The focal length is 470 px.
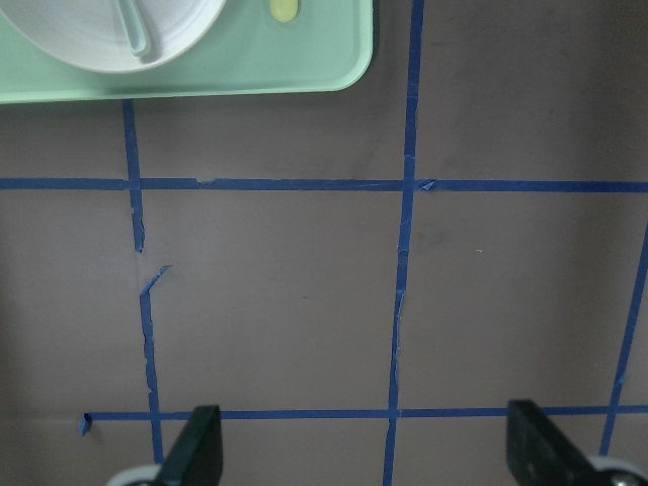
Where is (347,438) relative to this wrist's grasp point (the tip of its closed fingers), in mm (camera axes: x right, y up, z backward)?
(11, -147, -335)

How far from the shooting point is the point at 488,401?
19.33 inches

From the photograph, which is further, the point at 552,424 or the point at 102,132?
the point at 102,132

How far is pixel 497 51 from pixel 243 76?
215mm

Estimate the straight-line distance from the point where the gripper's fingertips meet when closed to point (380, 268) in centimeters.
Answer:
29.0

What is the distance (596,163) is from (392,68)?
0.207 m

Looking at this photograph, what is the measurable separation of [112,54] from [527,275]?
1.363 feet

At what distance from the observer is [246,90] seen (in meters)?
0.383

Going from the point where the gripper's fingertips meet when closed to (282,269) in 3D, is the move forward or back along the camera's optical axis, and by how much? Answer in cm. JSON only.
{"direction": "forward", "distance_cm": 28.1}

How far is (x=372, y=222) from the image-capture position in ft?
1.420

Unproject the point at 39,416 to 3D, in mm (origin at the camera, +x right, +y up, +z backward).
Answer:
(-288, -174, -472)

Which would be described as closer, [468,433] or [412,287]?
[412,287]

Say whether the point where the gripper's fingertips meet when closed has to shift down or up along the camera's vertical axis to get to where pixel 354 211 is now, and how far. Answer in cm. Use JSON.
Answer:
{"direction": "up", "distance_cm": 8.8}

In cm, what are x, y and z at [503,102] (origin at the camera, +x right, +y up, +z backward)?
(15.5, 12.4, -40.9)

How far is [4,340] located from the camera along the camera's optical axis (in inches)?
17.63

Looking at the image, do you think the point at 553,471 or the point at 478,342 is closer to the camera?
the point at 553,471

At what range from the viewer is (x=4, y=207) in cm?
41.4

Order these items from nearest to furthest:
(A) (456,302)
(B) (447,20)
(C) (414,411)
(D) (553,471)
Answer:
(D) (553,471)
(B) (447,20)
(A) (456,302)
(C) (414,411)

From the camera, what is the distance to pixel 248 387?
1.553ft

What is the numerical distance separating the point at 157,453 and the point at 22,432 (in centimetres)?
13.6

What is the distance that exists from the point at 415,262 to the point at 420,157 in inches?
3.88

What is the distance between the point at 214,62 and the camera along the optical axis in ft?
1.275

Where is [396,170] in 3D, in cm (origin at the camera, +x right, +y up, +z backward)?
(6.4, 6.6, -42.1)

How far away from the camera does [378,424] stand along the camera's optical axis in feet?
1.615

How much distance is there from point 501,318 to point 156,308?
0.336 m

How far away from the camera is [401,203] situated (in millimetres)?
429

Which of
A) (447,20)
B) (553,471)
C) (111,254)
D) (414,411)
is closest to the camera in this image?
(553,471)
